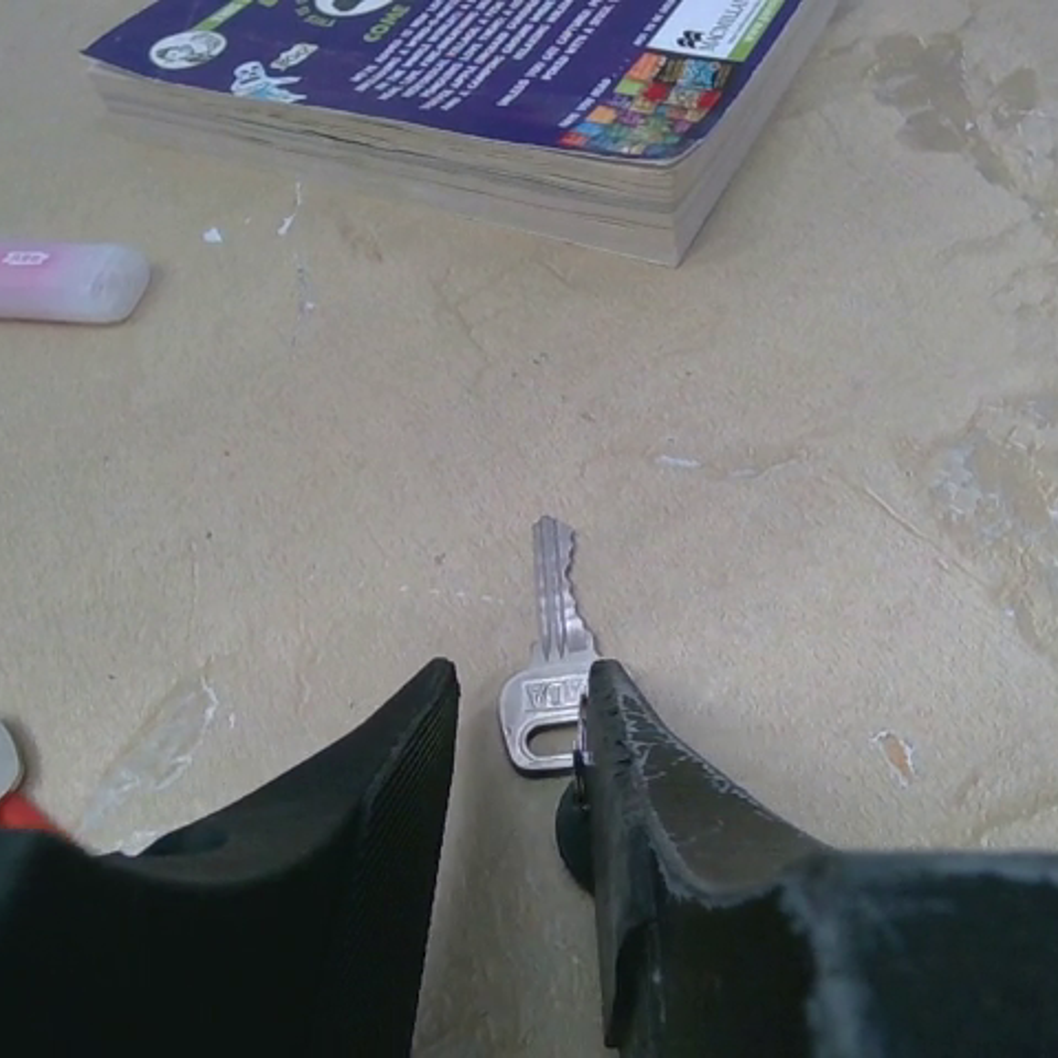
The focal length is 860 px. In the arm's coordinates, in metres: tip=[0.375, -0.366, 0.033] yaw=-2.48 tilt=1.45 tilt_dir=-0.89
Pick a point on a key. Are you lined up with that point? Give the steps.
Key: at (543, 695)
Where the gripper would land if lowered straight down: (535, 708)
Gap right in the picture: about 0.002 m
Gap up in the picture: about 0.002 m
Picture right, in the arm's axes = (cos(yaw), sin(yaw)) = (cos(-2.48), sin(-2.48)) = (-0.789, -0.614)
Picture up, in the arm's axes = (-sin(yaw), cos(yaw)) = (0.614, -0.789)
Move = gap right * picture right + gap up * picture up = 0.002 * (-0.789, -0.614) + 0.002 * (0.614, -0.789) = (0.000, -0.003) m
New position = tip + move = (0.375, -0.366) + (0.000, -0.003) = (0.375, -0.369) m
Distance to move = sqrt(0.000^2 + (-0.003)^2) = 0.003 m
Lined up (within 0.02 m)? 0.003 < 0.02, so yes
